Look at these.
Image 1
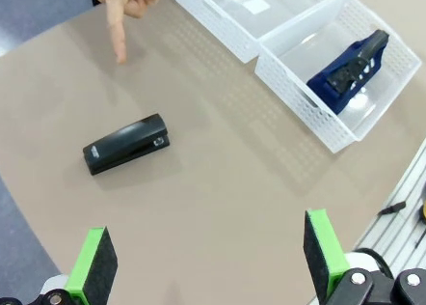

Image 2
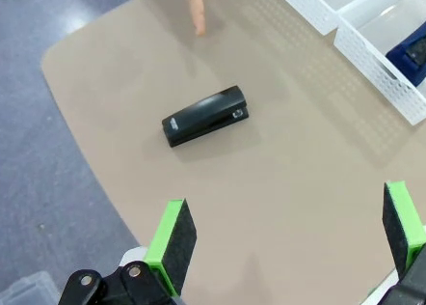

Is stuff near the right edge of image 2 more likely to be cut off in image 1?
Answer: no
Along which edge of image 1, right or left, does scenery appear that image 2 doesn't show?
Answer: right
